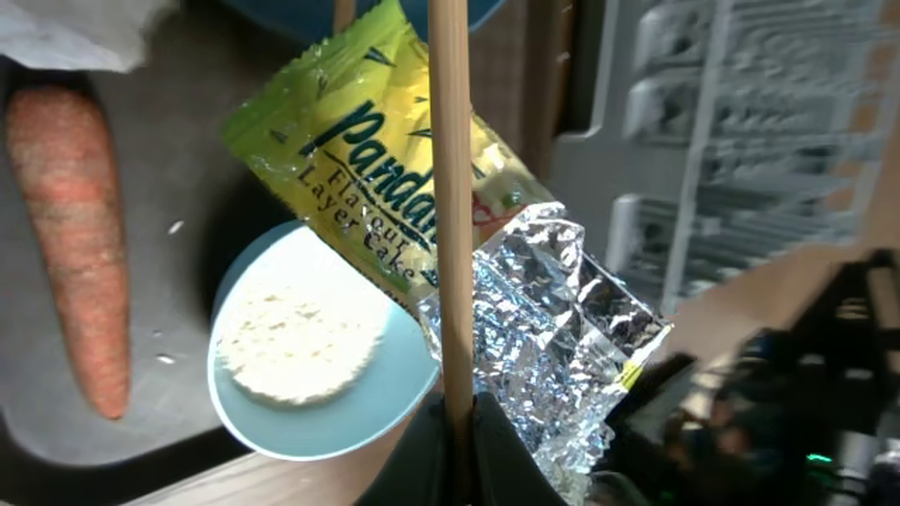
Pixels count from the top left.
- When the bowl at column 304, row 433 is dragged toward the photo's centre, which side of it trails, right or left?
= left
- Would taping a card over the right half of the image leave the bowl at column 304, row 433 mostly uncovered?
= yes
